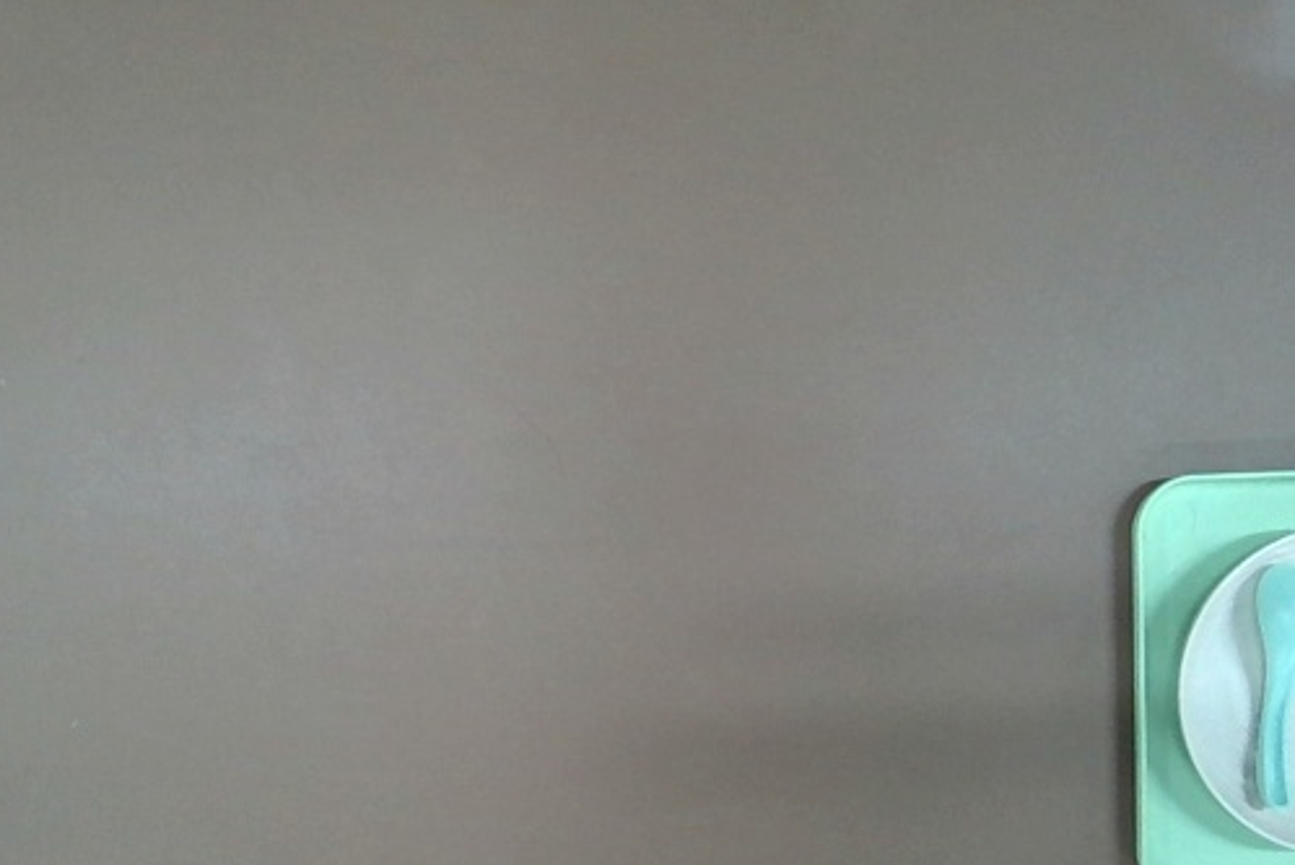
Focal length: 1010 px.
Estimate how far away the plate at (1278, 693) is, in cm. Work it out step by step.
Actual size ≈ 18.5 cm
Endpoints: (1278, 541), (1278, 842)
Size in pixels = 842 - 541 = 301 px
Depth = focal length × actual size / size in pixels = 1010 × 18.5 / 301 = 62.1 cm
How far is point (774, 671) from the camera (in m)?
0.62
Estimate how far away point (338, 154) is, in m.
0.61
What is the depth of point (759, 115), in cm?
61.0
